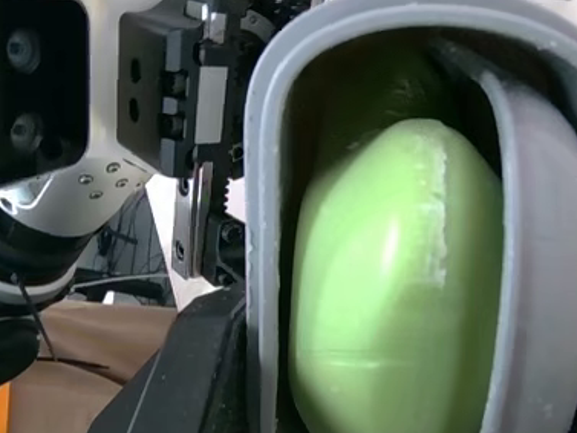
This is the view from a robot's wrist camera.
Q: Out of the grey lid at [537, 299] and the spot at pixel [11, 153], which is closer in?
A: the grey lid at [537, 299]
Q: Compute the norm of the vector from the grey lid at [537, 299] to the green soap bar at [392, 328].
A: ~1.4 centimeters
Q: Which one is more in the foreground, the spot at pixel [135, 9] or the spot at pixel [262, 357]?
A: the spot at pixel [262, 357]
